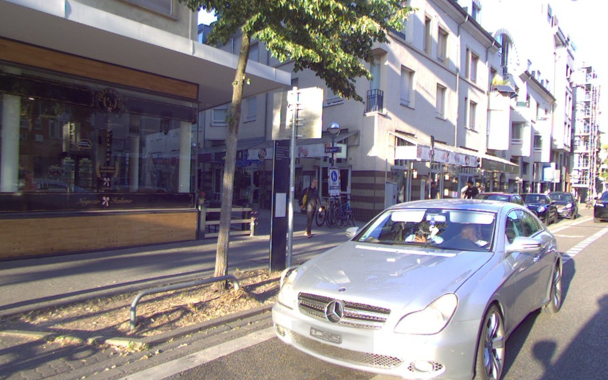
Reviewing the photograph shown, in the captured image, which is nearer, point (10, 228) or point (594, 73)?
point (10, 228)

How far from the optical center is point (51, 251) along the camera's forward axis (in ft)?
25.2

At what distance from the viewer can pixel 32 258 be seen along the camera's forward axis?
24.0 feet

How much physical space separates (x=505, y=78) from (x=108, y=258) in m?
32.8

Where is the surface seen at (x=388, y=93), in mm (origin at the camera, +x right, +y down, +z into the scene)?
(3382, -3747, 18079)

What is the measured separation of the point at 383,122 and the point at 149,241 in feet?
36.8

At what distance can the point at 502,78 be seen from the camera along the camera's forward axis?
1143 inches

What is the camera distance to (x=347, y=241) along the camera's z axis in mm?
4910

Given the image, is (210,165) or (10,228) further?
(210,165)

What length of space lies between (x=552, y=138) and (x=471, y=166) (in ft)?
60.6

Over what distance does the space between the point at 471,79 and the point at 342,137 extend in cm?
1238

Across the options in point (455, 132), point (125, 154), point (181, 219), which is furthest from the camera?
point (455, 132)

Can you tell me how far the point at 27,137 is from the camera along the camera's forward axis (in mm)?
16077

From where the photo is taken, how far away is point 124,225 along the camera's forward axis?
8859mm

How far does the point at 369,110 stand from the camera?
17824 mm

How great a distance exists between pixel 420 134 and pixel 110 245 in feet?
51.1

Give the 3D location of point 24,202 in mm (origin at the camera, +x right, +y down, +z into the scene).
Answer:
(-4870, 204, 7353)

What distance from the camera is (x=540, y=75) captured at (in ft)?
137

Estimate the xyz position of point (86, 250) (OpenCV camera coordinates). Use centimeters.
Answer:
(-420, 112, 822)

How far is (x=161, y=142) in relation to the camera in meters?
19.3

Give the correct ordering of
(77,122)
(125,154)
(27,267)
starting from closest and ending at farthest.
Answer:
1. (27,267)
2. (125,154)
3. (77,122)

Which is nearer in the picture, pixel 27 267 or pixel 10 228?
pixel 27 267

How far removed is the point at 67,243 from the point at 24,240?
2.49ft
